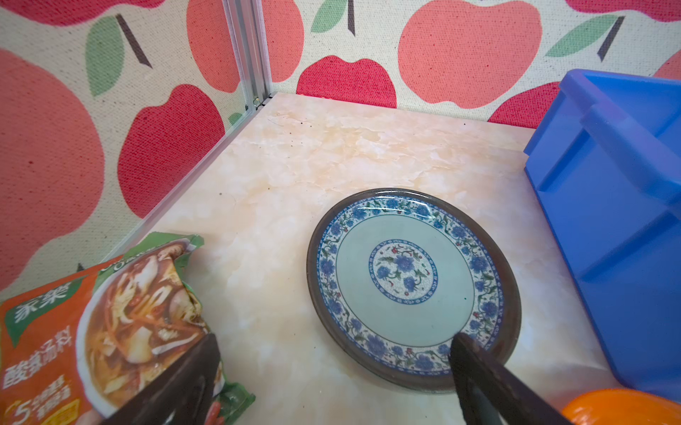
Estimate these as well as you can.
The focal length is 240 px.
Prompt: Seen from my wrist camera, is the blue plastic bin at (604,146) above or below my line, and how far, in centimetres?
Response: Up by 4.9 centimeters.

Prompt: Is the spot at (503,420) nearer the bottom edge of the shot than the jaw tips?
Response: Yes.

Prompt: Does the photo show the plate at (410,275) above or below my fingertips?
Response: Above.

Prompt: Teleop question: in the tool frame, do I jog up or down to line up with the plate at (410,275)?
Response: Down.

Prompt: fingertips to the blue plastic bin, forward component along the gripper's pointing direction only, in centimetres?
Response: 10.0 centimeters.

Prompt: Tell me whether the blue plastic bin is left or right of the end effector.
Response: Right.

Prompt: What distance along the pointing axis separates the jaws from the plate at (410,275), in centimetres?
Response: 8.3 centimeters.

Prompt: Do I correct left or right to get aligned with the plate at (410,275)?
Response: Right.

